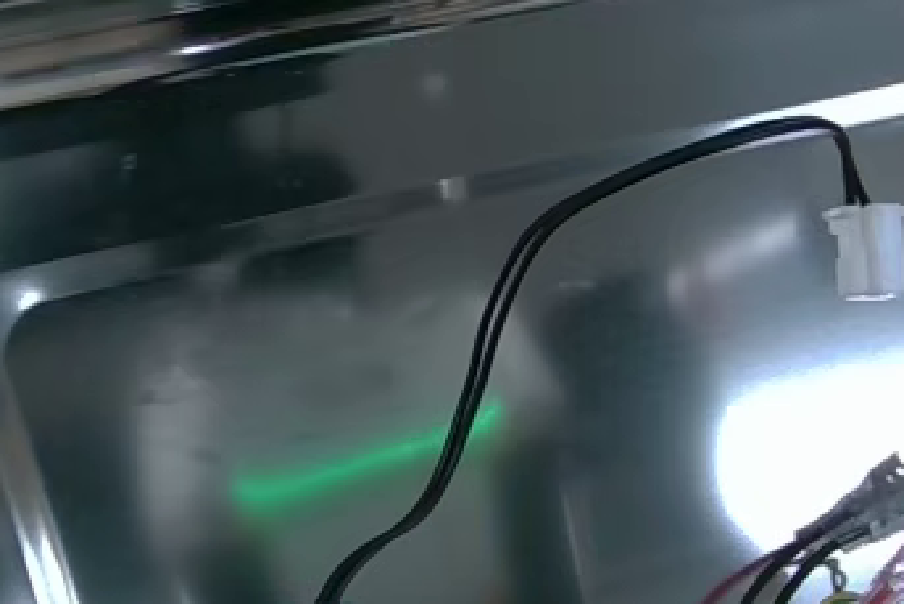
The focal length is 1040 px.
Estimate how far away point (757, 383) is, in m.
0.186
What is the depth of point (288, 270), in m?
0.164
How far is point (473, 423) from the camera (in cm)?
17.8
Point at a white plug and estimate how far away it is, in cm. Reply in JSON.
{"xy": [873, 246], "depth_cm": 17.9}
